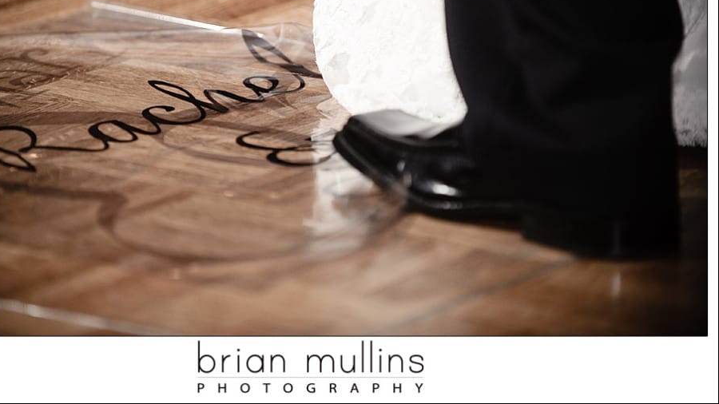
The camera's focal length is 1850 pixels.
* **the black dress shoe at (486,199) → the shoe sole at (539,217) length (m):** 0.05
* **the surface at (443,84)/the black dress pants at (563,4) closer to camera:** black dress pants at (563,4)
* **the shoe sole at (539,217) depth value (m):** 1.57
